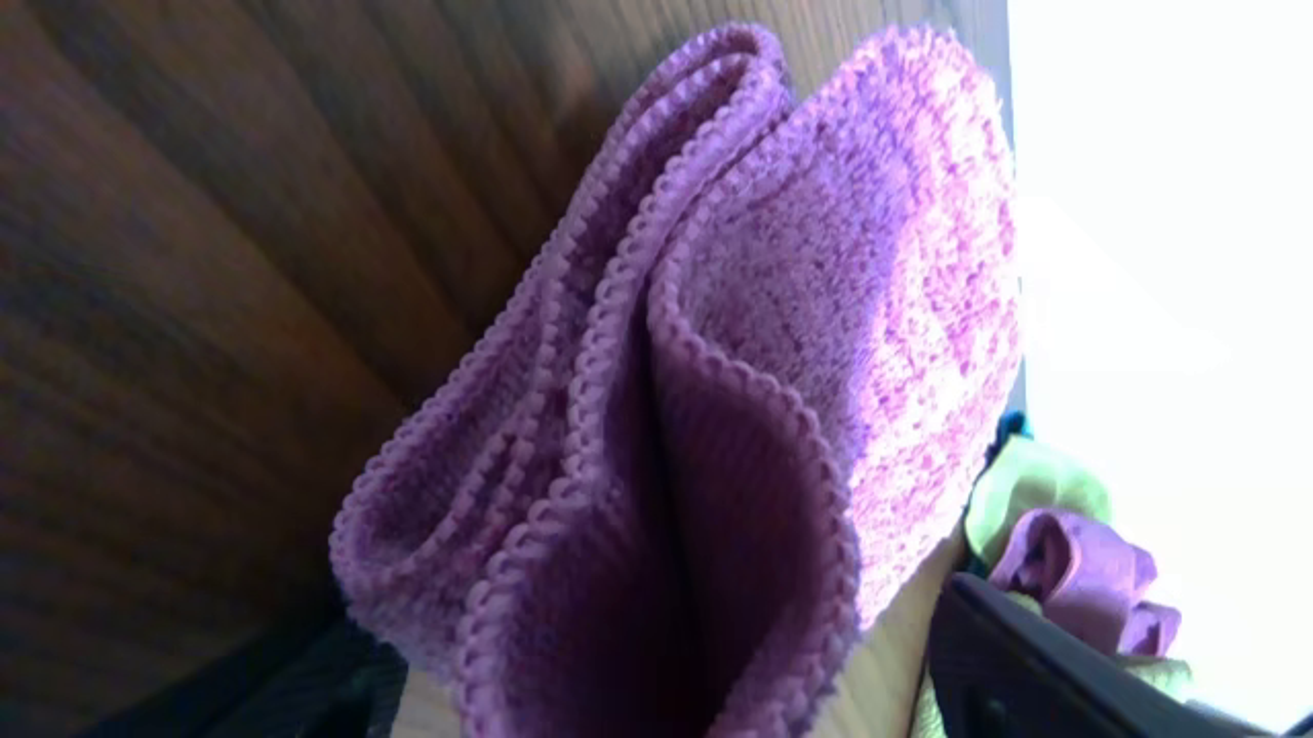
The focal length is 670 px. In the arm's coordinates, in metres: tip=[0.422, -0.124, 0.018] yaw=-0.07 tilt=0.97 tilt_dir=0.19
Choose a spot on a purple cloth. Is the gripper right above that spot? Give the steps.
Purple cloth: at (1069, 562)
Where the gripper would land: (655, 605)
Gap right in the picture ~ 0.388 m
Gap up in the picture ~ -0.159 m (as if seen from straight overhead; perspective puts the point's pixel above the landing spot)
Picture right, in the arm's axes = (cos(yaw), sin(yaw)) = (cos(-0.07), sin(-0.07)) = (0.998, -0.070)
Picture up, in the arm's axes = (-sin(yaw), cos(yaw)) = (0.070, 0.998)
Move = gap right * picture right + gap up * picture up = 0.388 * (0.998, -0.070) + (-0.159) * (0.070, 0.998) = (0.376, -0.186) m
Goal = tip + move = (0.422, -0.124) + (0.376, -0.186) = (0.798, -0.310) m
Length of the move = sqrt(0.376**2 + (-0.186)**2) = 0.419 m
Lined up (within 0.02 m)? 0.419 >= 0.02, so no
